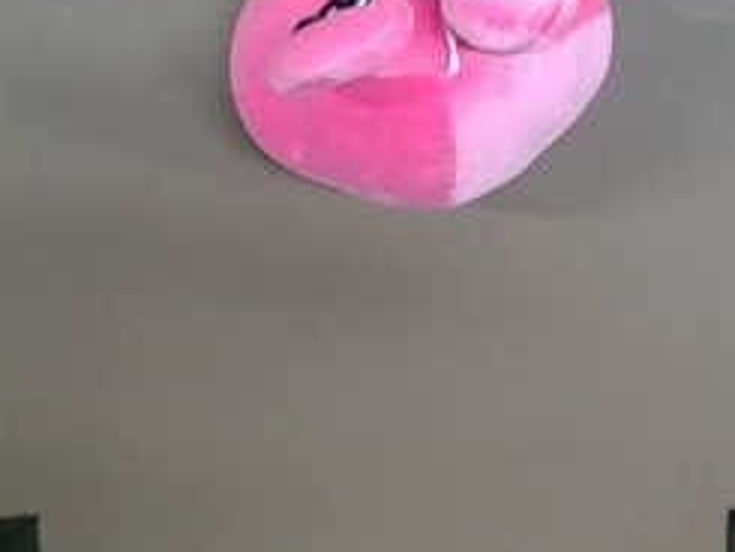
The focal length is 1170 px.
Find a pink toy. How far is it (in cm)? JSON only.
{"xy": [418, 49], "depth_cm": 48.3}
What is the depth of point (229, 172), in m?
0.667
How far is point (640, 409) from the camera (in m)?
0.684
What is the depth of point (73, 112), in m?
0.663
